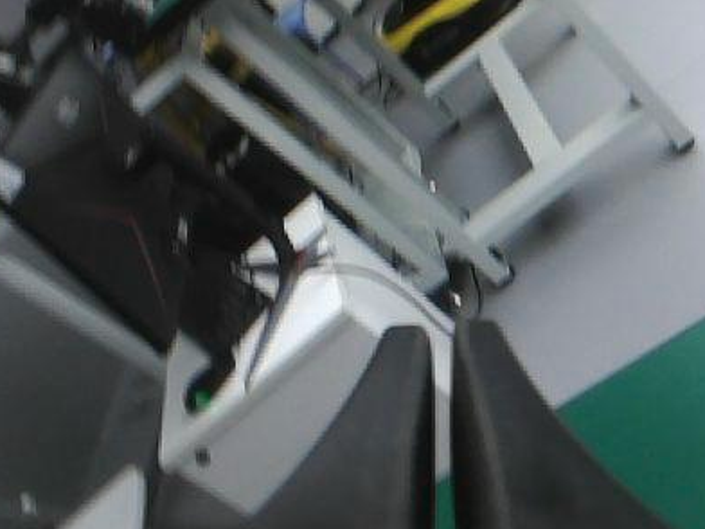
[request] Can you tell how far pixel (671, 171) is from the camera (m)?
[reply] 1.981 meters
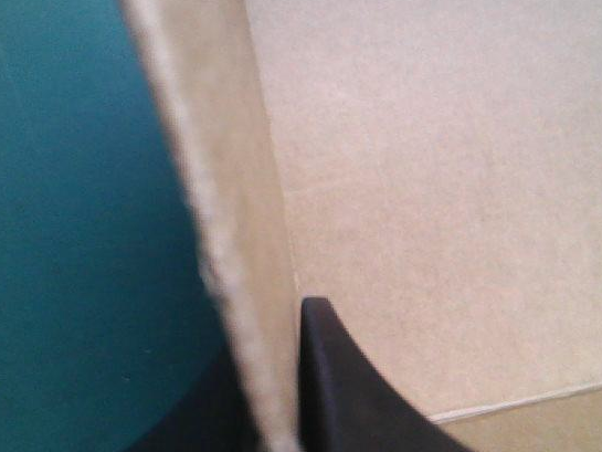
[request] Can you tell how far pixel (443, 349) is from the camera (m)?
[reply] 0.198 meters
